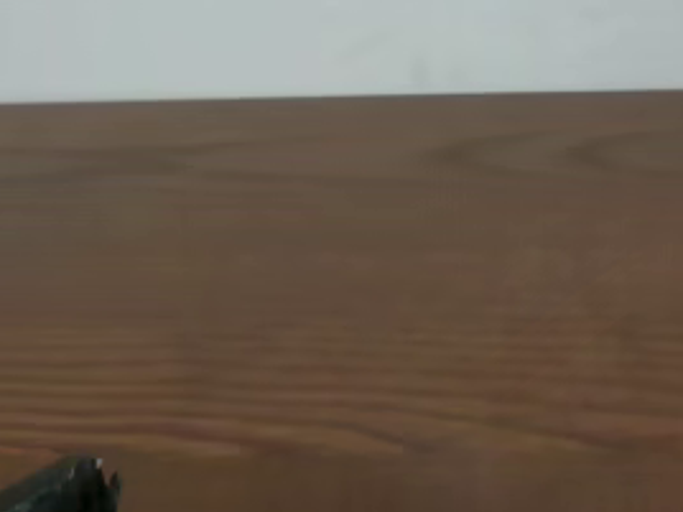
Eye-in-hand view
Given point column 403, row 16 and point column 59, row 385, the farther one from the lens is point column 403, row 16.
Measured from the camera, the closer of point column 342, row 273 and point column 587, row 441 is point column 587, row 441.
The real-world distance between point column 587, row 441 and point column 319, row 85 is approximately 38.9 cm.
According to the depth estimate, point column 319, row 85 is 63.0 cm from the camera.
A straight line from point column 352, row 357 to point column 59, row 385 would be 12.7 cm long.
